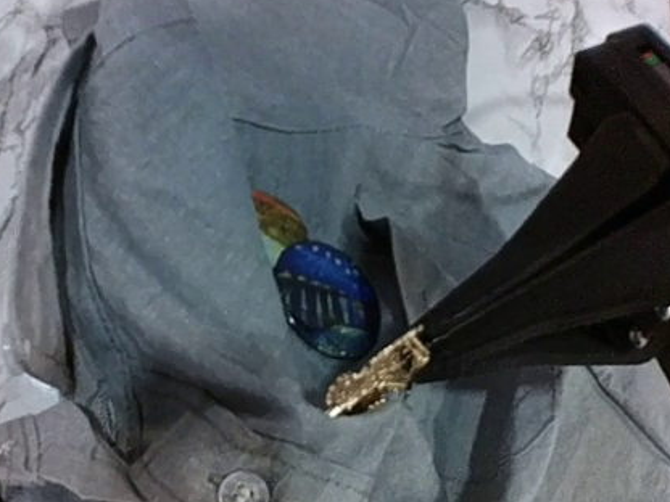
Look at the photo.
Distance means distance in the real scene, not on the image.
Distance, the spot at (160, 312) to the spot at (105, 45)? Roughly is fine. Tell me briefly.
Somewhere around 8 centimeters.

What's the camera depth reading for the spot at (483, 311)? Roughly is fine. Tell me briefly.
12 centimeters, roughly.

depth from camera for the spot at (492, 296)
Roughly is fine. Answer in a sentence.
Its depth is about 12 centimeters.

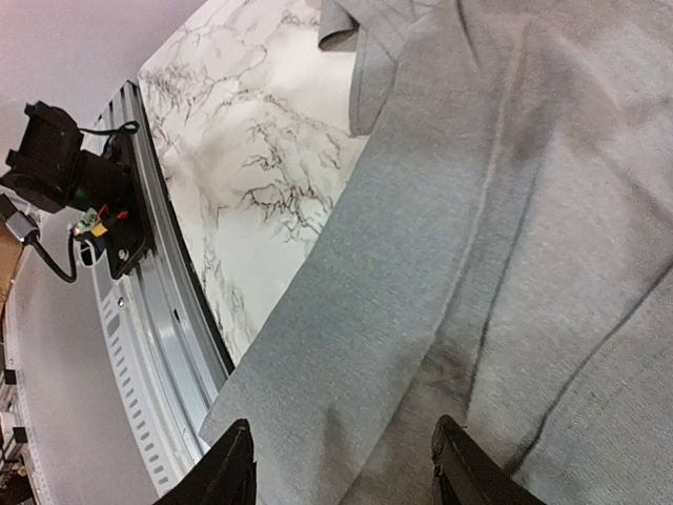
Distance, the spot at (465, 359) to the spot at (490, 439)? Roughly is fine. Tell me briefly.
Somewhere around 4 centimeters.

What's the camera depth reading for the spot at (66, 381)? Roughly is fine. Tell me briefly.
34 centimeters, roughly.

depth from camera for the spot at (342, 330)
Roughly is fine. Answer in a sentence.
Its depth is about 19 centimeters.

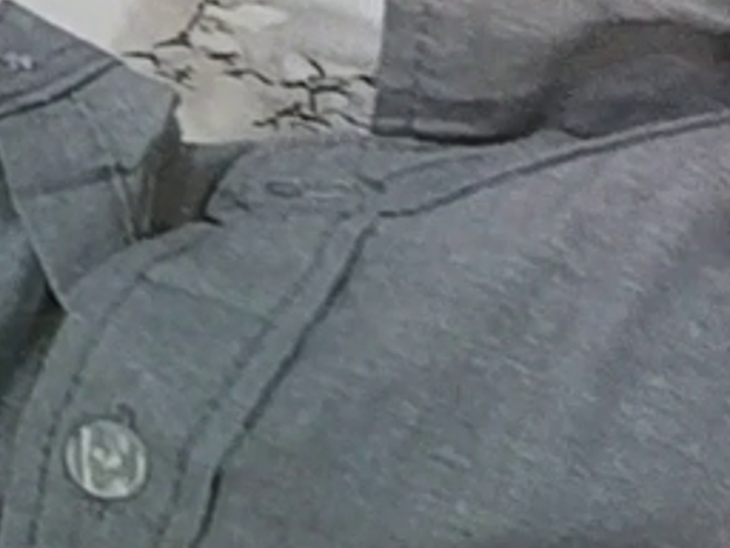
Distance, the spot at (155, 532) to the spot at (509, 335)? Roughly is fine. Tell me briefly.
Somewhere around 6 centimeters.

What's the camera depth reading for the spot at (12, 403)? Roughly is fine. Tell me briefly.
13 centimeters, roughly.

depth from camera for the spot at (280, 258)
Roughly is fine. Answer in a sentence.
Its depth is about 14 centimeters.

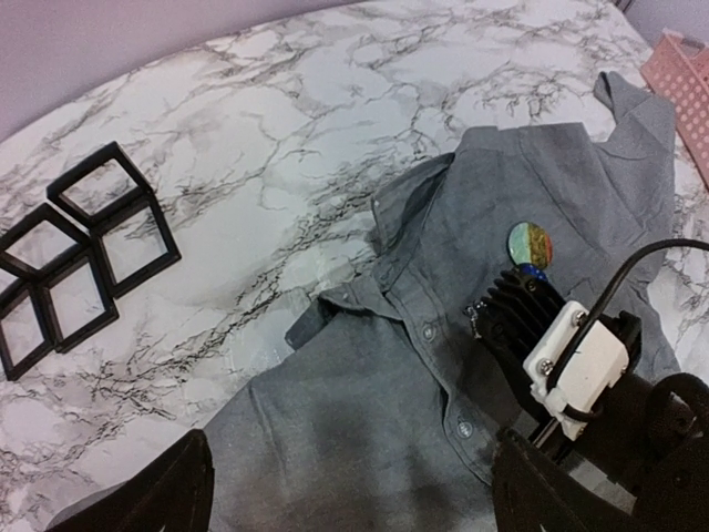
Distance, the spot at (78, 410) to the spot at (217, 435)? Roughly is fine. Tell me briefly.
Somewhere around 13 centimeters.

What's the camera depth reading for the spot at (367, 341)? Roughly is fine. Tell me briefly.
25 centimeters, roughly.

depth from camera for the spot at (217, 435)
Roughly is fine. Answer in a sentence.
Its depth is about 23 centimeters.

